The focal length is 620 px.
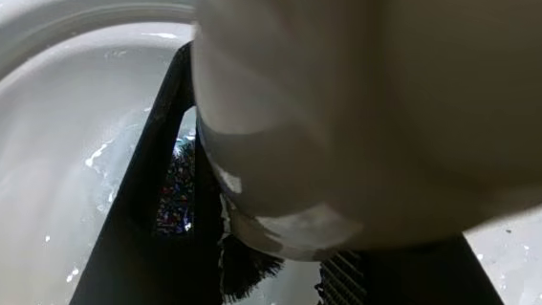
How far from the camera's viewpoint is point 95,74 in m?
0.362

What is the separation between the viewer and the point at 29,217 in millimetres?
404

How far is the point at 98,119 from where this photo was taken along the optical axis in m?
0.402

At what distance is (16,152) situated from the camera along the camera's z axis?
379 mm

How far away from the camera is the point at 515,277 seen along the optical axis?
0.944 ft

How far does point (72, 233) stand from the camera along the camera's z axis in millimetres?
426

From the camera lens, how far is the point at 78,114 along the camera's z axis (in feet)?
1.273
